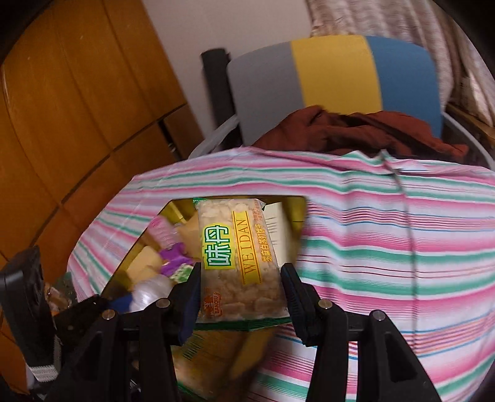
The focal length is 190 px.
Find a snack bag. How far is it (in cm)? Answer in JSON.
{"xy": [241, 285], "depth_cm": 10.1}
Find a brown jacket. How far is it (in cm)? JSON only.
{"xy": [310, 129], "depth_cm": 47.9}
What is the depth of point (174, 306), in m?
0.07
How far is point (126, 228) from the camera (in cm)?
46.2
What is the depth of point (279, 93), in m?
0.77
